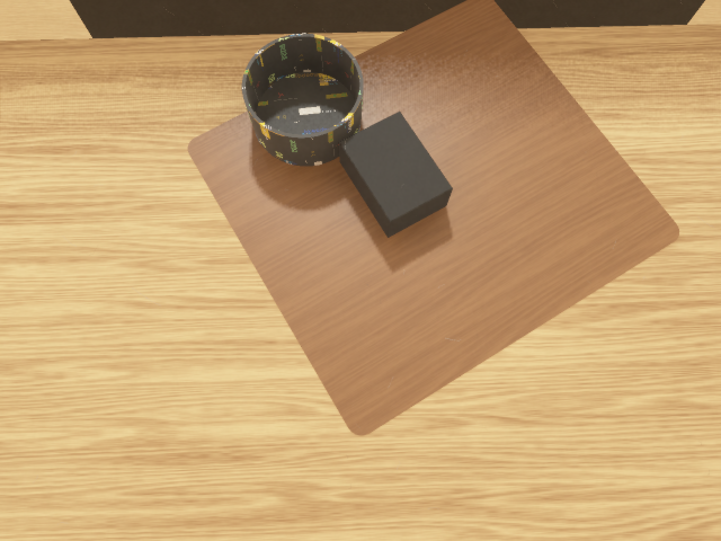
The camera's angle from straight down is 18 deg.
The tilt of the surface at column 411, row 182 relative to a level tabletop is 0 deg.
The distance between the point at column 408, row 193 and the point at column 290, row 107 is 15 centimeters.
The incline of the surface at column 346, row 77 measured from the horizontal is 88 deg.
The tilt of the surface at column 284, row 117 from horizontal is 0 deg.
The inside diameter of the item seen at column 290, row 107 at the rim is 9 centimeters.
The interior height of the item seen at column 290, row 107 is 5 centimeters.
